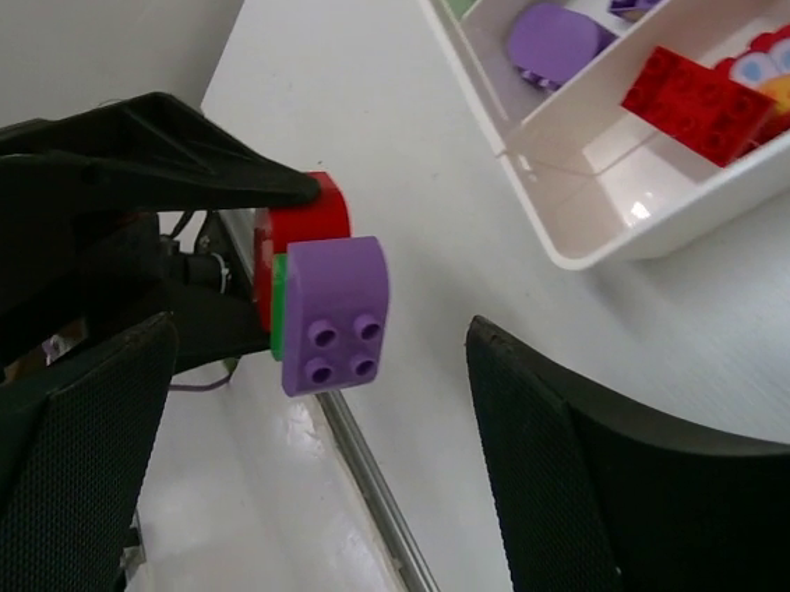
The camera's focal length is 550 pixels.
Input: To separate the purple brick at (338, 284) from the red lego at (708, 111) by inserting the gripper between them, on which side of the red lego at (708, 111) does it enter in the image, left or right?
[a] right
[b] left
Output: [b]
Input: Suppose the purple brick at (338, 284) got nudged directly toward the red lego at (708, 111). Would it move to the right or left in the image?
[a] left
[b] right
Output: [b]
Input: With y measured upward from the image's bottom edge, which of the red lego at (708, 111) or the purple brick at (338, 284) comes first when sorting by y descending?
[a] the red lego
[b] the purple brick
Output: [a]
